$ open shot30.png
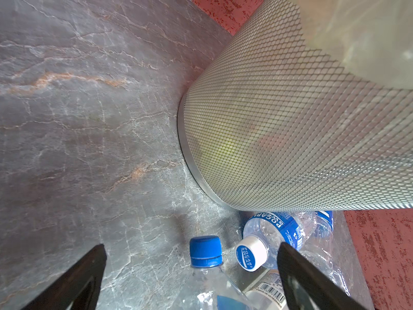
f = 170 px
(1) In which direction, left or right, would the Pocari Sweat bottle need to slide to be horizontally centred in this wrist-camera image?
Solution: left
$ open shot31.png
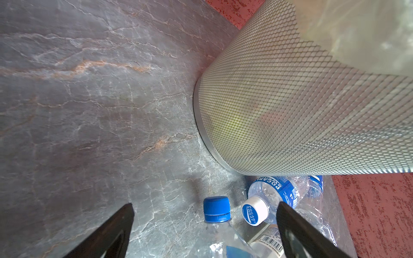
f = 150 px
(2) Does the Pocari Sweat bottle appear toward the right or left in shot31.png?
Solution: right
